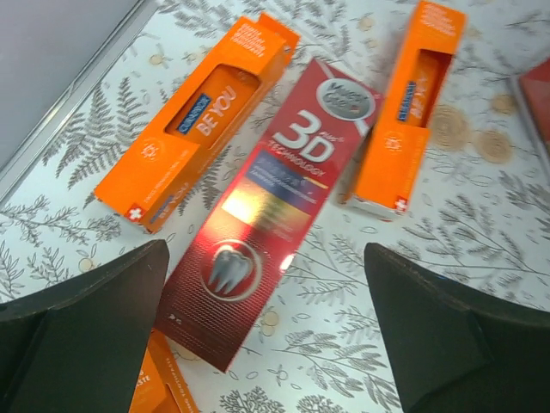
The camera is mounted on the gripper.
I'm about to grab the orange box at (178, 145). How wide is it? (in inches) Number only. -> 2
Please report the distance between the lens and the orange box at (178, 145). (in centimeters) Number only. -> 20
